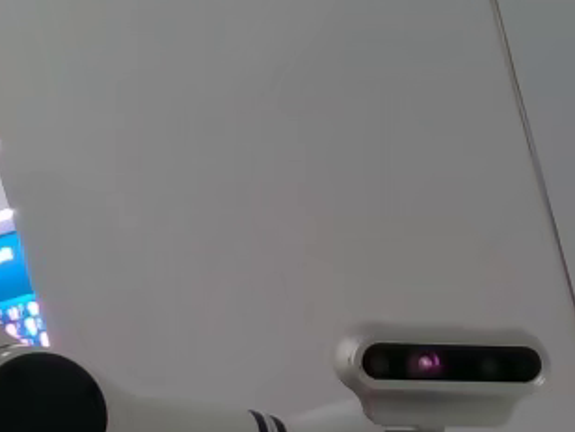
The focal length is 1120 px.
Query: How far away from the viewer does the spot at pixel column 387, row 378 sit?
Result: About 51.5 centimetres from the camera.
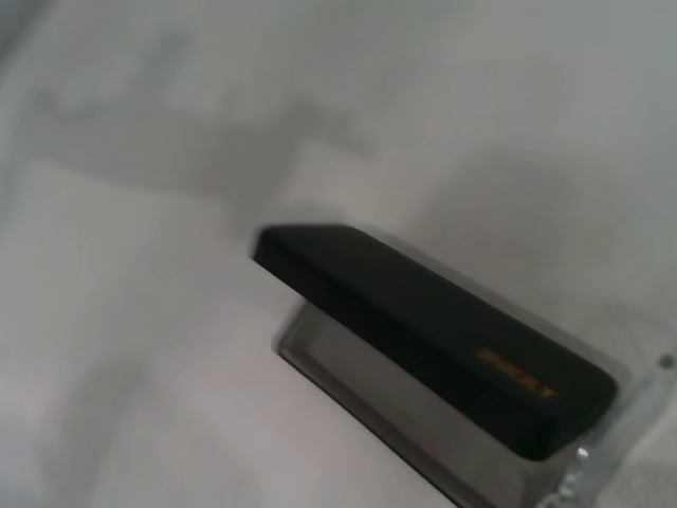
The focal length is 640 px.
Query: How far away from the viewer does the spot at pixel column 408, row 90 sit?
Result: About 39.7 centimetres from the camera.
